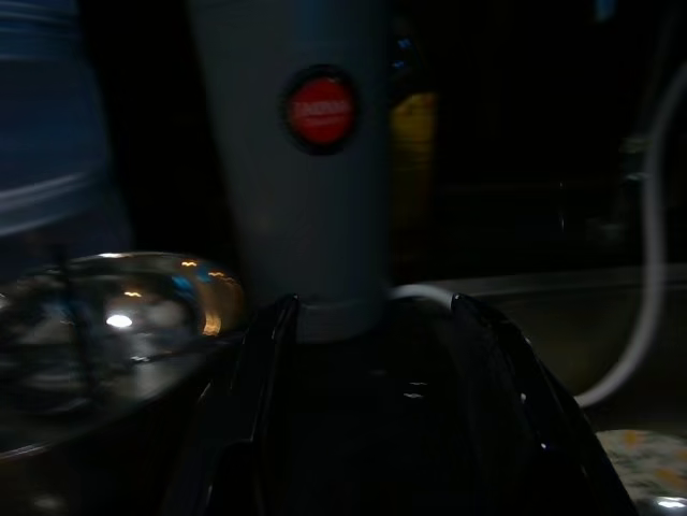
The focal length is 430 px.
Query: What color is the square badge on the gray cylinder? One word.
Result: Round
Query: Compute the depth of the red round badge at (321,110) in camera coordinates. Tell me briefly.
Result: It's roughly 9.6 in from the lens.
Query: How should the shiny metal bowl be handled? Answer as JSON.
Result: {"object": "shiny metal bowl", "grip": "pinch the rim gently", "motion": "lift slowly and keep level"}
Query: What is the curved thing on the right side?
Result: A white hose or cable
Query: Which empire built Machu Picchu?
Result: The Inca Empire
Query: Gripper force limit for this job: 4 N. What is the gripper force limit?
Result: 4 N
